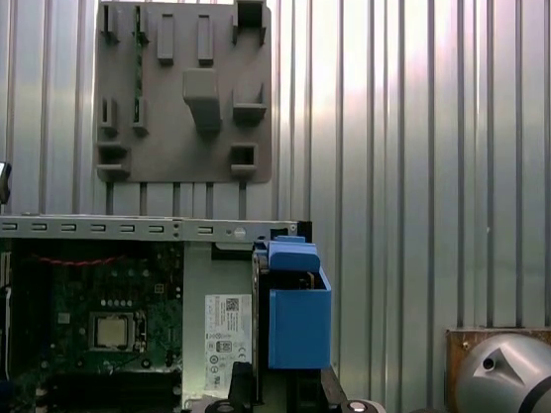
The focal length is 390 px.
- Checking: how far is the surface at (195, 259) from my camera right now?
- roughly 31.4 cm
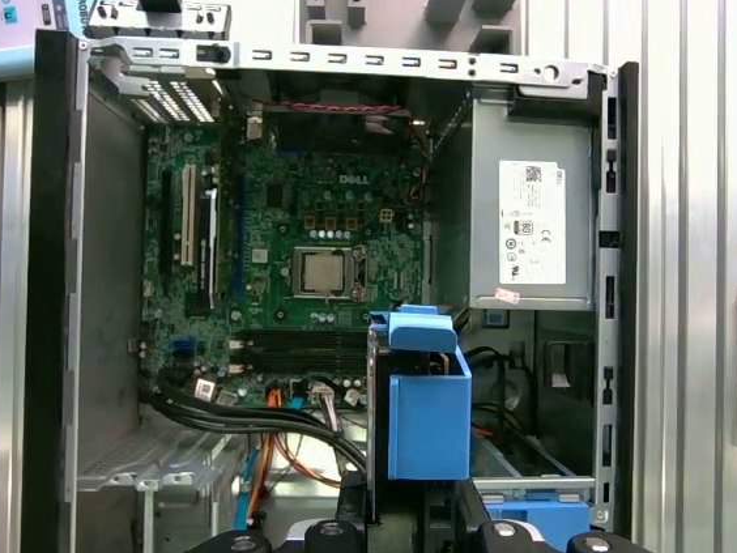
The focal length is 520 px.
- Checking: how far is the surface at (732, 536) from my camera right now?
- roughly 48.8 cm
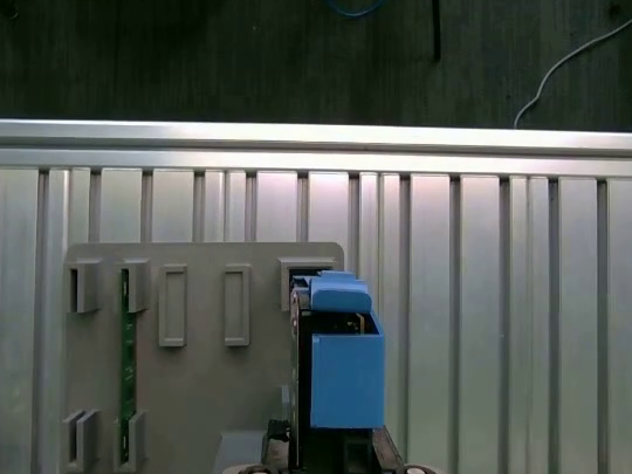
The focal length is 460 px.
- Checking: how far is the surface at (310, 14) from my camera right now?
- roughly 121.3 cm
